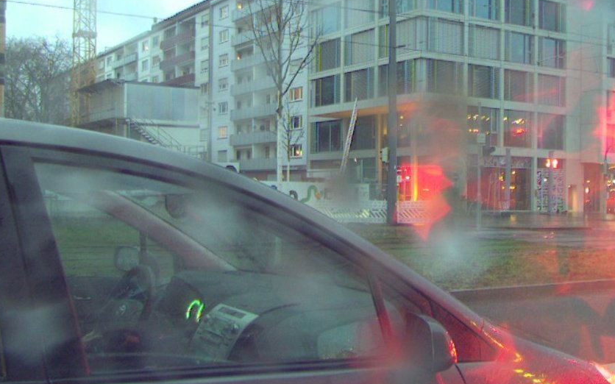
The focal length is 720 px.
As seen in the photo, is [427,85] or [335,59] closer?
[427,85]

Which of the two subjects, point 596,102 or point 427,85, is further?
point 596,102

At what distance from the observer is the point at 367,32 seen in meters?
60.9

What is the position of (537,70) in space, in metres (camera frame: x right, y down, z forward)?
(19.44, -10.02, 64.76)

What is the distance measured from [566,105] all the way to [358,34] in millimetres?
19978

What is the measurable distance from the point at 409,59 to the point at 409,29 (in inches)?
90.1

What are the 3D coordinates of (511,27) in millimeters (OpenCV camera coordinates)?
(16907, -13310, 62994)

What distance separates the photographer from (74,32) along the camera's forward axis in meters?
63.4

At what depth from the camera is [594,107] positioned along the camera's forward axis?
218 feet

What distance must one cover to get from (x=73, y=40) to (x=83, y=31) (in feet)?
3.89

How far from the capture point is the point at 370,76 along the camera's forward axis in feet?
198

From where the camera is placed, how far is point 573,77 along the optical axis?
67.3m

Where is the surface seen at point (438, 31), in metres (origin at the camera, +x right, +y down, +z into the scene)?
(9.98, -12.01, 57.69)

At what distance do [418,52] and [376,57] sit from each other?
4367 millimetres

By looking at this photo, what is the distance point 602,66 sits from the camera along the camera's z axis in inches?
2611

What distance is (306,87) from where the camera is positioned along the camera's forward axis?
74.7 metres

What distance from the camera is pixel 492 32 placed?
61236 millimetres

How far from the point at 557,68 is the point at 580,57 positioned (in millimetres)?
2614

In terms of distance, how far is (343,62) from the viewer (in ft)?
207

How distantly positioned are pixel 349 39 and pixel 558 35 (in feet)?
61.4
